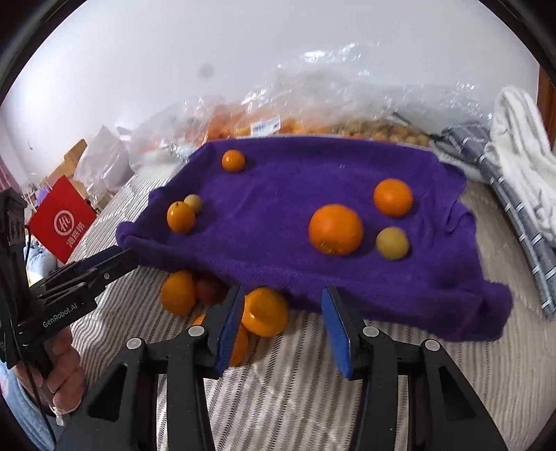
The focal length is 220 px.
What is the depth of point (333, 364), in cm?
12.3
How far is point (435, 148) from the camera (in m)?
0.24
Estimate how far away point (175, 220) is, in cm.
20.2
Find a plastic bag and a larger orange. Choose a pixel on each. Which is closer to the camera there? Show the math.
Plastic bag: at (103, 168), depth ≈ 41.3 cm
Larger orange: at (334, 226), depth ≈ 15.0 cm
Compare the depths: 15.0 < 41.3
Closer to the camera: larger orange
